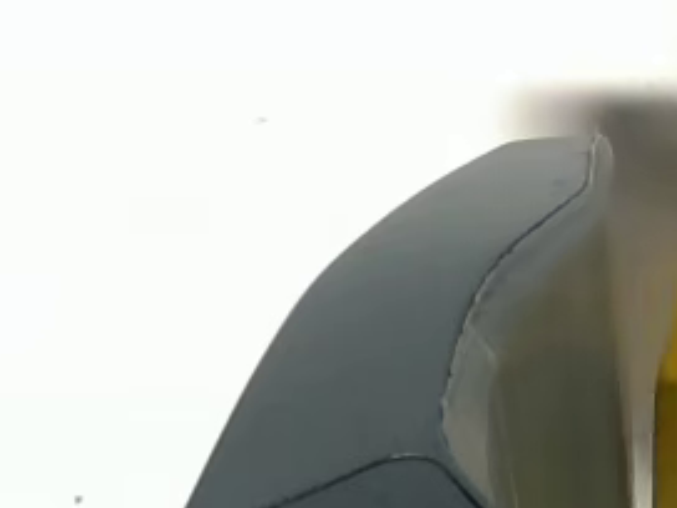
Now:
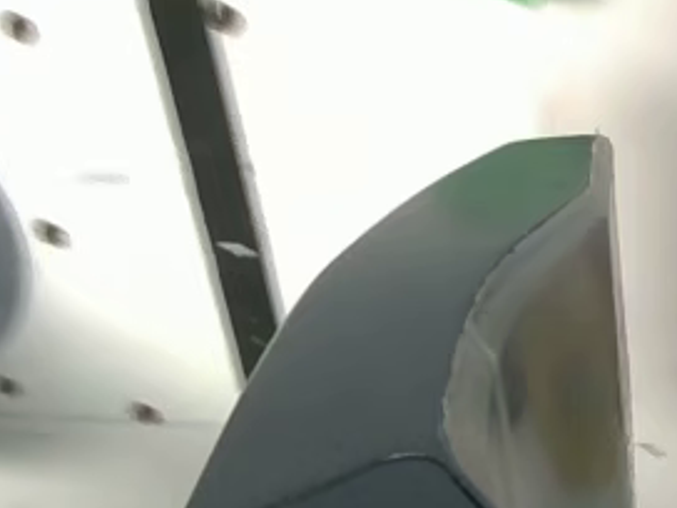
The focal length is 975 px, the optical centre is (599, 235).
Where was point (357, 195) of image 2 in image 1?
out of view
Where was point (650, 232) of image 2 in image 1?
out of view
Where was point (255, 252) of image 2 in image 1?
out of view
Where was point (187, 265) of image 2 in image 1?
out of view
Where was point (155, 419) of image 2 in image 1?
out of view
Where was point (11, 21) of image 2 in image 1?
out of view
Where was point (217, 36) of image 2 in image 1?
out of view
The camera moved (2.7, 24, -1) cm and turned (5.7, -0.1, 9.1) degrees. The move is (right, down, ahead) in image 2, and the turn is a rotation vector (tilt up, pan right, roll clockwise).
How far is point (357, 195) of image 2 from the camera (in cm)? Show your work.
In image 1: out of view, so can't triangulate
Estimated depth ≈ 28.8 cm
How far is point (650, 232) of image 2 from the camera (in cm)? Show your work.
In image 1: out of view, so can't triangulate
Estimated depth ≈ 28.1 cm
